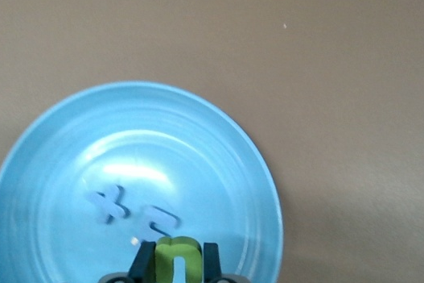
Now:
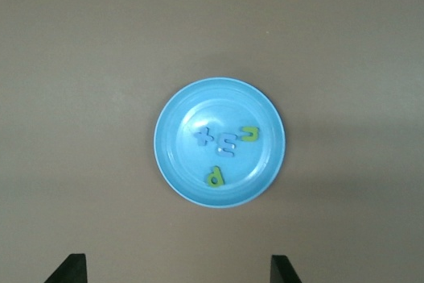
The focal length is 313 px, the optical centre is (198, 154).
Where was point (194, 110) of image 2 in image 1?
[104, 144]
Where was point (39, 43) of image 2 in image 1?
out of view
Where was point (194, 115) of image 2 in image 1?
[102, 156]
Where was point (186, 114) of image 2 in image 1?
[86, 148]
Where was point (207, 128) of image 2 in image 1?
[121, 189]
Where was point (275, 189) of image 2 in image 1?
out of view
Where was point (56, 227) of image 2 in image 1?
out of view
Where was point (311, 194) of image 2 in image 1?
out of view
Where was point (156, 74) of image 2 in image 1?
[52, 60]
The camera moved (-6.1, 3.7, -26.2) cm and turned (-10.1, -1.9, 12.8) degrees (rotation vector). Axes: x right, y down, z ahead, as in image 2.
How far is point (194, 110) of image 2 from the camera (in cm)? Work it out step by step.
Same point in image 1: (104, 144)
Lens distortion: small
Corrected for the turn = (104, 144) rotated by (10.1, 1.9, -12.8) degrees = (108, 109)
Shift in x = 108 - 194 = -86 px
Pixels from centre = 108 - 198 = -90 px
Depth = (focal length × move right - pixels from centre × move ahead) / shift = (313 × (-6.1) - (-90) × (-26.2)) / (-86) = (-1909.3 - 2358) / (-86) = -4267.3 / (-86) = 49.6 cm
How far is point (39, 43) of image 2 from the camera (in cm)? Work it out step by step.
Same point in image 1: out of view, so can't triangulate
Depth by eye ≈ 51.1 cm
